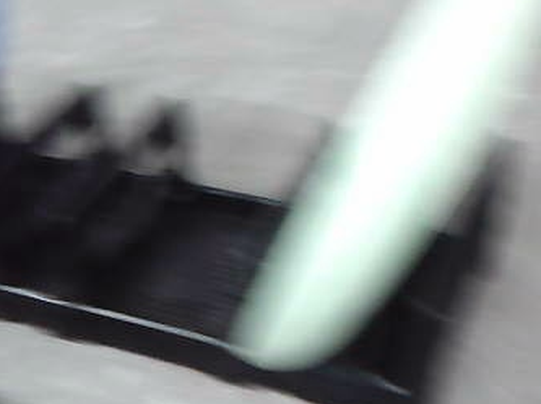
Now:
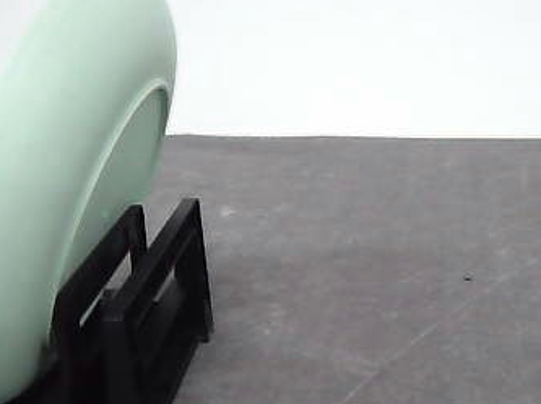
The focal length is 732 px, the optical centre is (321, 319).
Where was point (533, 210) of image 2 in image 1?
out of view
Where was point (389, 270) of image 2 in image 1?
out of view
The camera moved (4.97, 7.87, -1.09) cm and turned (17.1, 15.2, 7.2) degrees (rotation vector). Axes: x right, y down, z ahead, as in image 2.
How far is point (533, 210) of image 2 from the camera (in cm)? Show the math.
Same point in image 1: out of view, so can't triangulate
Depth by eye ≈ 54.5 cm
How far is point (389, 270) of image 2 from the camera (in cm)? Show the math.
Same point in image 1: out of view, so can't triangulate
Depth by eye ≈ 46.6 cm
